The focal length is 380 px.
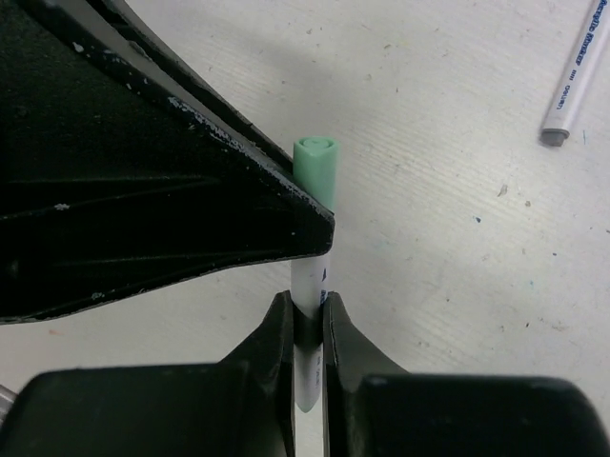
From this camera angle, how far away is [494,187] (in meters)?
0.20

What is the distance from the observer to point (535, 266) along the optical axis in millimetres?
206

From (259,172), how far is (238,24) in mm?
169

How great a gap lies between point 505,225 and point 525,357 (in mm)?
77

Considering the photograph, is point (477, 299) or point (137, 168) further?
point (477, 299)

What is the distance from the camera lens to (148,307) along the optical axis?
0.24 metres

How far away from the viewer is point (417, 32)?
202 mm

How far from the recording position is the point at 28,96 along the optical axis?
0.215 ft

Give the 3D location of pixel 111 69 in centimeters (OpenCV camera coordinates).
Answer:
(-3.5, -2.9, 6.5)

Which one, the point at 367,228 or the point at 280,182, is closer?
the point at 280,182

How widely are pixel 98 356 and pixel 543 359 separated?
275mm

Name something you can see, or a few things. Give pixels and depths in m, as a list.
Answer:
- white pen [576, 74]: 0.191 m

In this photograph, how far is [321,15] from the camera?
0.21m

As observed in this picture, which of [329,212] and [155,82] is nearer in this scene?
[155,82]

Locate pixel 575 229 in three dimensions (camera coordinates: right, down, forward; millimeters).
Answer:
(143, -3, 202)

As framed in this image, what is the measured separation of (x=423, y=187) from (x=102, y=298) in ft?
0.56

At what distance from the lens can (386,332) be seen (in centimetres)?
22.0

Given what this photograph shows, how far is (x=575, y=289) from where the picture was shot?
20.5 cm
